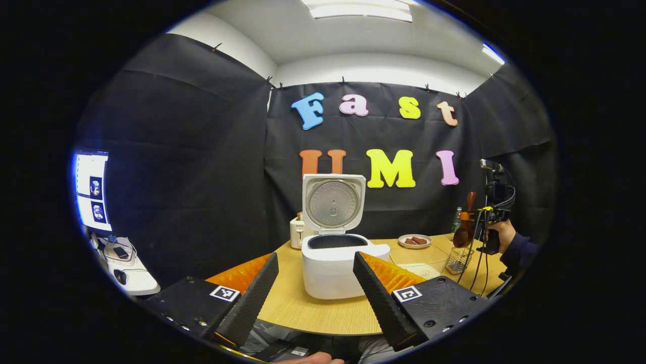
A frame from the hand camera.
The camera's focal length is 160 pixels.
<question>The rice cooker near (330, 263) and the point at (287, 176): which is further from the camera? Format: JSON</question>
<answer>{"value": "point at (287, 176)"}</answer>
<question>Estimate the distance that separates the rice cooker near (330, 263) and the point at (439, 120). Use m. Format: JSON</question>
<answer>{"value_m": 1.410}</answer>
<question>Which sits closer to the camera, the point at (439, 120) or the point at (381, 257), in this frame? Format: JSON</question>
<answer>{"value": "point at (381, 257)"}</answer>
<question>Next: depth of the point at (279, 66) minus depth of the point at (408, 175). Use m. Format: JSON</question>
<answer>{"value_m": 0.753}</answer>
